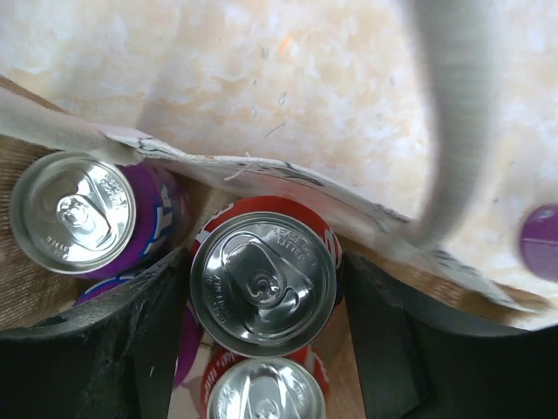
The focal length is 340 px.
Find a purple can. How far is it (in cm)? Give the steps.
Pixel: (539, 230)
Edges: (538, 208), (538, 276)
Size in pixels = 276 - 208 = 68 px
Actual size ~ 5.6 cm
Distance = focal length * actual size / size in pixels = 340 * 5.6 / 68 = 28.0 cm
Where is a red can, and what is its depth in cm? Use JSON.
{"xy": [223, 360], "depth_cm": 14.7}
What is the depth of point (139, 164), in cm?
16.1
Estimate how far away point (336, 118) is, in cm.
27.3
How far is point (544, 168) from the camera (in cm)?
28.7
